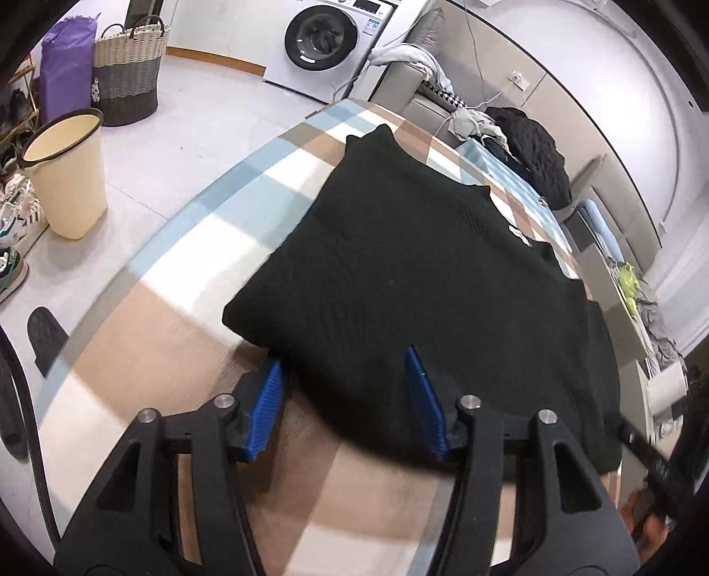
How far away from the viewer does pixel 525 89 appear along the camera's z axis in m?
1.64

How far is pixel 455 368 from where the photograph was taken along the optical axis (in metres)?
0.16

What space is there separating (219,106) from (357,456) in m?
1.73

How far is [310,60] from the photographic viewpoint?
1.43 meters

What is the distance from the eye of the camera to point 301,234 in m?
0.15

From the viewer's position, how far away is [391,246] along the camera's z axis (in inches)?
7.43

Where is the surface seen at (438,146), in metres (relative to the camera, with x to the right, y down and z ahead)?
(0.177, -0.258, 0.465)

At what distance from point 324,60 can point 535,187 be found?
164.4cm

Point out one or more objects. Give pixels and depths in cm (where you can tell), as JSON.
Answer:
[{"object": "flat black knitted garment", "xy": [425, 283], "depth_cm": 18.6}, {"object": "white washing machine", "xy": [330, 42]}, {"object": "cream bin", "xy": [66, 173]}]

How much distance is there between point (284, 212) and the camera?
0.638 ft

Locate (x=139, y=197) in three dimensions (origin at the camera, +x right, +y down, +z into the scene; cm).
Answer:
(-71.8, -28.5, 71.0)

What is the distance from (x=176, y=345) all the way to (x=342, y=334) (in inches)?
3.21

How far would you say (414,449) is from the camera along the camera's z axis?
4.61 inches

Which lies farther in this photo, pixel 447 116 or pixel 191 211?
pixel 447 116

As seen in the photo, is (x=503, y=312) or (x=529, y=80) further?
(x=529, y=80)

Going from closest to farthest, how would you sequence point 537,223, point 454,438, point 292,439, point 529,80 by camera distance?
point 454,438 < point 292,439 < point 537,223 < point 529,80

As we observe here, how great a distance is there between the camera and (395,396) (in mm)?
127

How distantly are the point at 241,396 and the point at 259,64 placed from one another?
8.171 ft
